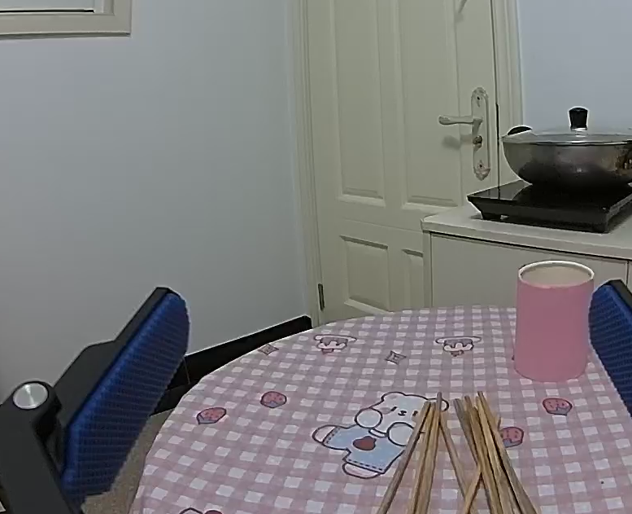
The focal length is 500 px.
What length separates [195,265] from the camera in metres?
1.817

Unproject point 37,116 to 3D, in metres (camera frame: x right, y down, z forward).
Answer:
(-0.892, -0.381, 1.375)

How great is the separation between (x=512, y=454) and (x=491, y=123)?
108.1 cm

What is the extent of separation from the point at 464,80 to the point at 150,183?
107.2 centimetres

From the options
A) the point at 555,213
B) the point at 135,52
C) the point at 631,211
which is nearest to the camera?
the point at 555,213

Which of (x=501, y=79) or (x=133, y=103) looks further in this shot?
(x=133, y=103)

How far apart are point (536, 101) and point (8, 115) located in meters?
1.539

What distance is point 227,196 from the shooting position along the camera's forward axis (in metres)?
1.842

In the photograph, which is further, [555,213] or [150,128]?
[150,128]

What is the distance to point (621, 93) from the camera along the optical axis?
0.962m

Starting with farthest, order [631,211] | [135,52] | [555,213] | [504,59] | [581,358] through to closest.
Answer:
[135,52], [504,59], [631,211], [555,213], [581,358]

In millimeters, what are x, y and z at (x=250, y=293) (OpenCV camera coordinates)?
(-257, 149, 1985)

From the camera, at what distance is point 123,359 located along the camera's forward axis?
0.094m

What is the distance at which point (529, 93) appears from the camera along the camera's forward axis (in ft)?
3.774

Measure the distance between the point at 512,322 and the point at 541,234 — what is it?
22.1 cm

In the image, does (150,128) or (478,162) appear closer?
(478,162)

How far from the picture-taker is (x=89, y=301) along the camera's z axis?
1593 millimetres

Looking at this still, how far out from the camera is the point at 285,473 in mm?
385

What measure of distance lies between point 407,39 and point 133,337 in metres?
1.514

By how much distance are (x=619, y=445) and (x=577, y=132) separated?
696 mm

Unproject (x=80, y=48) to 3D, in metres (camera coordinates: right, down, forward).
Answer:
(-0.787, -0.616, 1.402)

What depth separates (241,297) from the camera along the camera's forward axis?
196.3 cm

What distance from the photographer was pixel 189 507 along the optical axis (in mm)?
345
